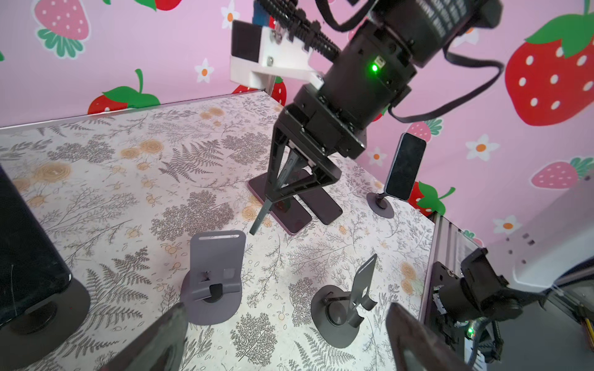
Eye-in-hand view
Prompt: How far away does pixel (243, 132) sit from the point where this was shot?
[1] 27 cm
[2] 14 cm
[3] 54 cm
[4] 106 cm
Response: 3

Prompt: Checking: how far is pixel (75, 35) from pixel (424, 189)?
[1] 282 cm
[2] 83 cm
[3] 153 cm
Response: 2

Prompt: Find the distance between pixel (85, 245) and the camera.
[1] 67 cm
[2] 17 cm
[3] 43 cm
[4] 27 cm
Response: 4

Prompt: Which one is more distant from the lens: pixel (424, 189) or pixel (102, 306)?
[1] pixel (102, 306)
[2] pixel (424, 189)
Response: 2

